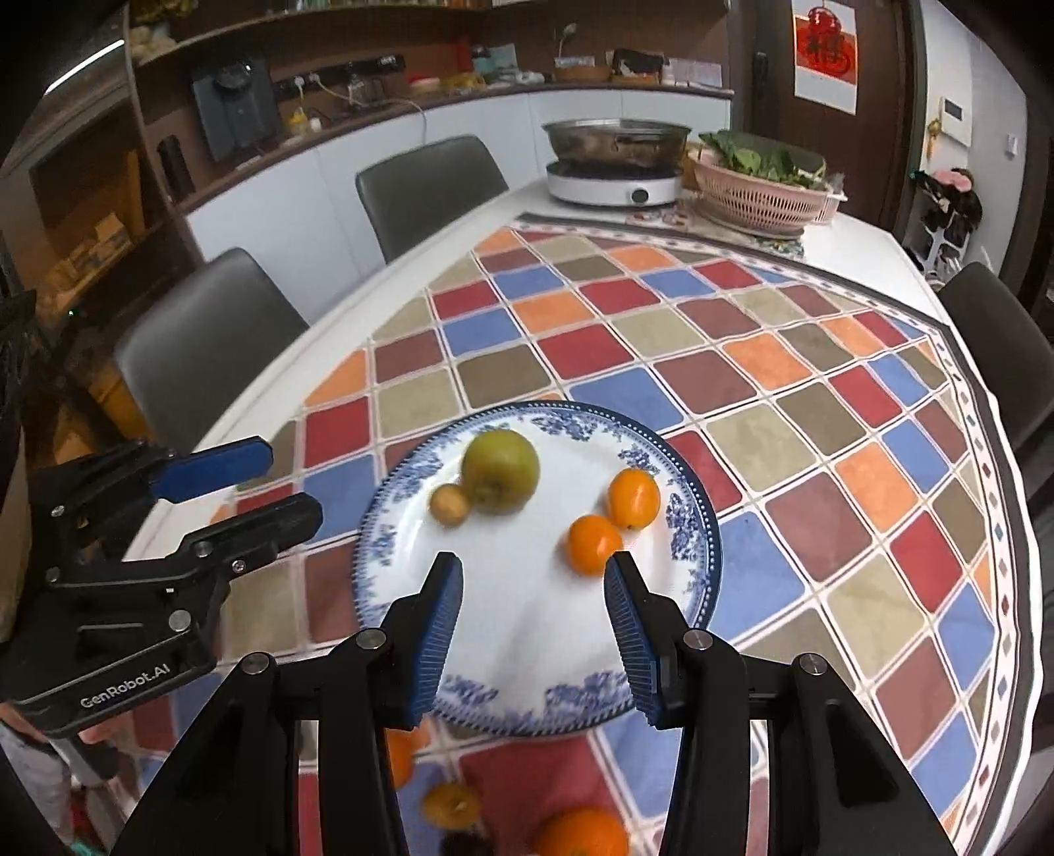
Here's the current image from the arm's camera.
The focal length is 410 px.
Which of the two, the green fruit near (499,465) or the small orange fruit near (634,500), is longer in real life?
The green fruit.
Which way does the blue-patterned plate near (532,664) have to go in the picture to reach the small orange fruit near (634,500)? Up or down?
Up.
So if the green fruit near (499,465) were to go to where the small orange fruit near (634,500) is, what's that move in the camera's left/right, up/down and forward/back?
3 inches to the right, then 1 inch down, then 0 inches back.
